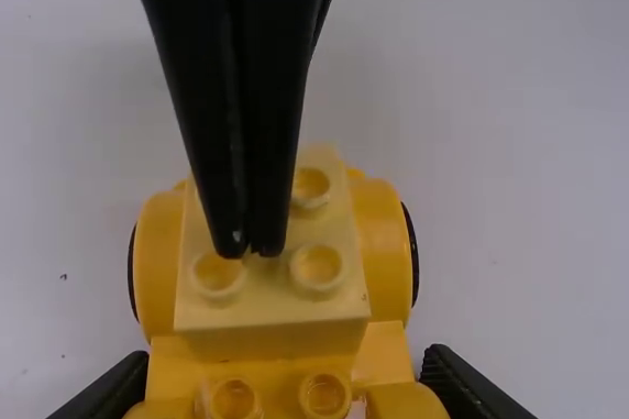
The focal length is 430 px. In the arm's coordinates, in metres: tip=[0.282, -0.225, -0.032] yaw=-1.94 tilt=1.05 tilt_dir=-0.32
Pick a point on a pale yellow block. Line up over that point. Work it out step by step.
Pale yellow block: at (271, 317)
Where the gripper would land: (288, 373)
Error right in the image ≈ -0.001 m
Error up in the image ≈ 0.003 m
Image right, in the arm's axes = (cos(yaw), sin(yaw)) = (cos(-1.94), sin(-1.94)) = (-0.361, -0.933)
Image up, in the arm's axes = (-sin(yaw), cos(yaw)) = (0.933, -0.361)
Move = error right * image right + error up * image up = -0.001 * (-0.361, -0.933) + 0.003 * (0.933, -0.361) = (0.003, 0.000) m
New position = tip + move = (0.282, -0.225) + (0.003, 0.000) = (0.285, -0.225) m
Distance to move = sqrt(0.003^2 + 0.000^2) = 0.003 m
Lined up already (within 0.02 m)? 0.003 < 0.02, so yes
